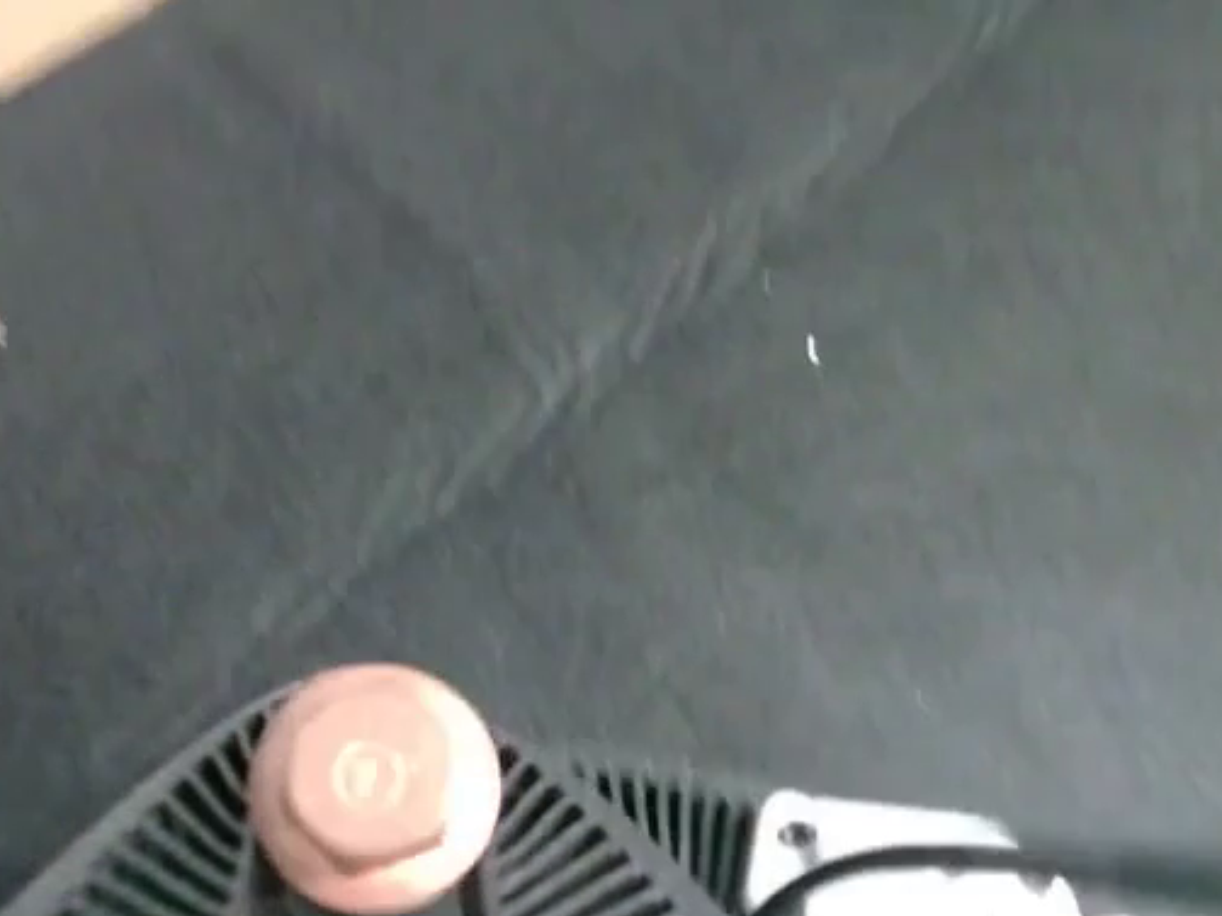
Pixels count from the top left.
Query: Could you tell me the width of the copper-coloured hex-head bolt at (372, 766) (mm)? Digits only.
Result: 23
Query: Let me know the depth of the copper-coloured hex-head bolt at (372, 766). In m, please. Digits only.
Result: 0.10
